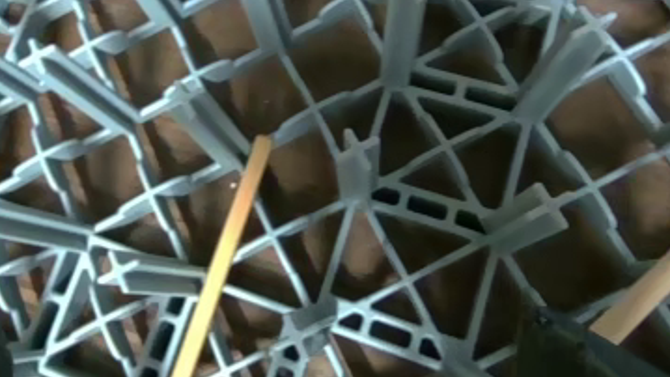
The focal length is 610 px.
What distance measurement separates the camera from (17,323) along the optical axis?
0.243 meters

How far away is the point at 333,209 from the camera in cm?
24.5

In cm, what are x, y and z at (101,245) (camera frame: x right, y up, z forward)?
(-9.8, -2.4, 24.6)

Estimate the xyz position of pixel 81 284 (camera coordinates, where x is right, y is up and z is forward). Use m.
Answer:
(-0.106, -0.040, 0.244)

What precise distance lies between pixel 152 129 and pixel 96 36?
0.055 meters

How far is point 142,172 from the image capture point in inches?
9.55

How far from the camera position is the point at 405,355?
9.13 inches

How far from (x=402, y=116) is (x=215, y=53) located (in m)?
0.090

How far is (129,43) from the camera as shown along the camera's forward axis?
266mm

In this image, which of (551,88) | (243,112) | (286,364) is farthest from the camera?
(243,112)

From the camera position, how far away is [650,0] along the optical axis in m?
0.263

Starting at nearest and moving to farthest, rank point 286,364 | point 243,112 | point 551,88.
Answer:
point 551,88, point 286,364, point 243,112

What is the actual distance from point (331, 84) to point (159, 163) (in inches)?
3.30

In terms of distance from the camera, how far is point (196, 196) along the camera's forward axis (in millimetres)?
261

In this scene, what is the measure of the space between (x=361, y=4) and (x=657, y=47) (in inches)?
4.77

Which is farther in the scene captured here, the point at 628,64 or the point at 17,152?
the point at 17,152

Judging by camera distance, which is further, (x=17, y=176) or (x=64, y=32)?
(x=64, y=32)

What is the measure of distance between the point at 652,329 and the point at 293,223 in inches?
5.29

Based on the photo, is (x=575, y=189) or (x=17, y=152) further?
(x=17, y=152)

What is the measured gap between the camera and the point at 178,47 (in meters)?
0.274

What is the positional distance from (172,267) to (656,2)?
8.75 inches

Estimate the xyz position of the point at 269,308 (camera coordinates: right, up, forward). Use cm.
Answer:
(-2.6, -4.6, 23.8)

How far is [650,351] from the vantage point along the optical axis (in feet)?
0.784
